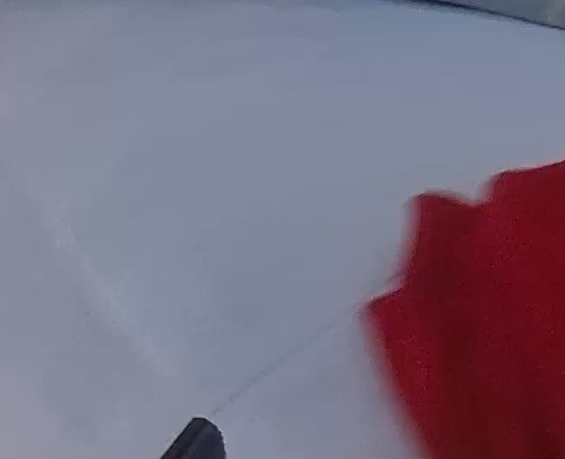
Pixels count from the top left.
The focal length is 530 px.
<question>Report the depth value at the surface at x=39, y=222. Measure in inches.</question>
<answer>About 10.5 inches.</answer>
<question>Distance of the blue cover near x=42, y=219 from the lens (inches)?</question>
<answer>About 10.6 inches.</answer>
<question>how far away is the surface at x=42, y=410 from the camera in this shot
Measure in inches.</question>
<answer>About 7.8 inches.</answer>
